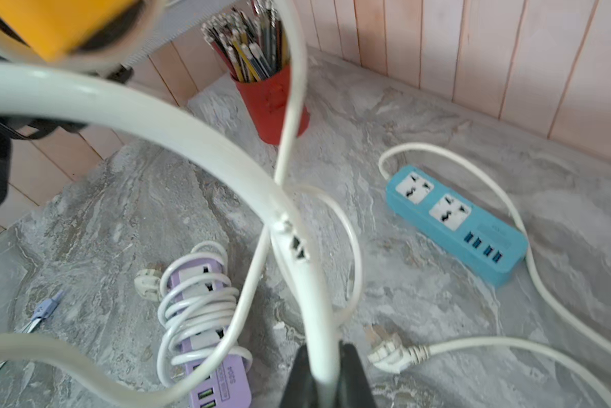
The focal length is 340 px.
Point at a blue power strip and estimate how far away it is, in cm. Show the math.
Pixel: (481, 240)
Edge pixels: (392, 177), (515, 265)
Span in pixels = sqrt((515 - 392)**2 + (265 - 177)**2) = 151 px
True span ~ 15.9 cm
Depth = focal length * true span / span in pixels = 340 * 15.9 / 151 = 35.8 cm
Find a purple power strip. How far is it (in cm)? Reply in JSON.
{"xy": [222, 396], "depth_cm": 30.4}
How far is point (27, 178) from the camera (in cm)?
62.5
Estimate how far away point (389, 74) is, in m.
0.647
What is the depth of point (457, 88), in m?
0.555
